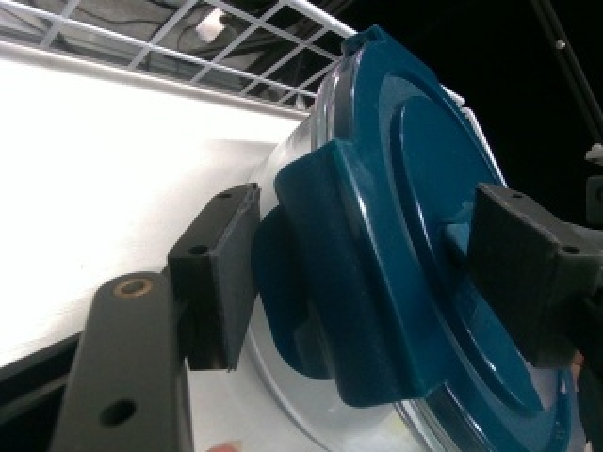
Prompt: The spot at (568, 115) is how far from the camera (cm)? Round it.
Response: Around 96cm.

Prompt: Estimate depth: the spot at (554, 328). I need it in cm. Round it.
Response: Around 7cm.

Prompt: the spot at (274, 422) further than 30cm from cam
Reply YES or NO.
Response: NO

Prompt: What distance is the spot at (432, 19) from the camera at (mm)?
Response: About 1098mm.

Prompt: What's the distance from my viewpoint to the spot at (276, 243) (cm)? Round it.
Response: Depth: 10cm.

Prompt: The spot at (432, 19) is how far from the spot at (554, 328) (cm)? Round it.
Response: I get 123cm.

